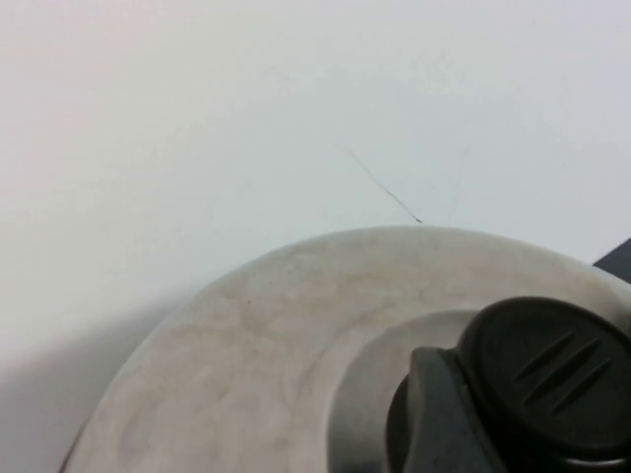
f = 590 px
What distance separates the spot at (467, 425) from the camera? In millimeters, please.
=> 83 millimeters
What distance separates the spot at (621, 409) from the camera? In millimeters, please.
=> 100 millimeters
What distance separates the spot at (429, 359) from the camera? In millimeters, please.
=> 104 millimeters
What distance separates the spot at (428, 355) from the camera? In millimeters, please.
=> 106 millimeters
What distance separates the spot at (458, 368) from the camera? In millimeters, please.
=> 101 millimeters
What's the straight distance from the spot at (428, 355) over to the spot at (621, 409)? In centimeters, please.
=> 3.3 centimeters
